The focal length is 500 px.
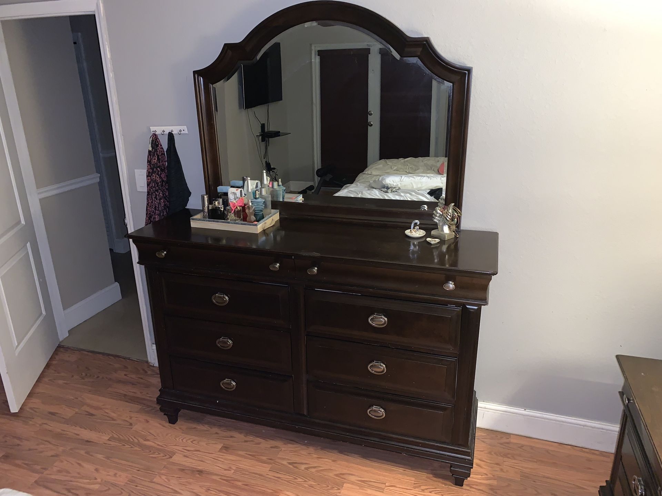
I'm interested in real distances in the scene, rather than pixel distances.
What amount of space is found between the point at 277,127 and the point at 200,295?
0.85 meters

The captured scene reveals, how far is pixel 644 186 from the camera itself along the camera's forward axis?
2.00 m

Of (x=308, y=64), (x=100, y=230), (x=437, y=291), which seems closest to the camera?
(x=437, y=291)

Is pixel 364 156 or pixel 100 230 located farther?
pixel 100 230

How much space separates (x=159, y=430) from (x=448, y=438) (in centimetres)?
142

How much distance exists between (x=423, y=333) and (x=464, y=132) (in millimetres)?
849

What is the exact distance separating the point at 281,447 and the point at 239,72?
5.86 ft

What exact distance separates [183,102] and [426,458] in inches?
80.3

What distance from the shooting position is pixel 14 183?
280 cm

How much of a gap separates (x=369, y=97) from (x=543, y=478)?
1.83 metres

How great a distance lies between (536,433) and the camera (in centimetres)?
242

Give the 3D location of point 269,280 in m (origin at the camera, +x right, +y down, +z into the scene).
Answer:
(-0.26, 0.14, 2.10)

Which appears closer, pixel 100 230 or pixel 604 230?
pixel 604 230

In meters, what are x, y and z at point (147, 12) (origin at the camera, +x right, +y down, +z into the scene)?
(-0.89, -1.15, 2.42)

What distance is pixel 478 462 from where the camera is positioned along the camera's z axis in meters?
2.28

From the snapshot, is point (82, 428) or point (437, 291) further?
point (82, 428)

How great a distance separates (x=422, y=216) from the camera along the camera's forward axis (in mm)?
2217

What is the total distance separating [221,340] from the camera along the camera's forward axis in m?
2.29

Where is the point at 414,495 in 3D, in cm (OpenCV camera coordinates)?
(35, 104, 210)

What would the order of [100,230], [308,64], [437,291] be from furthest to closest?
[100,230] → [308,64] → [437,291]

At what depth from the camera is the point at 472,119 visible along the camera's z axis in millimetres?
2111

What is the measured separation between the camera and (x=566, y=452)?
2.33m

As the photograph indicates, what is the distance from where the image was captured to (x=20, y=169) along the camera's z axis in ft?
9.60
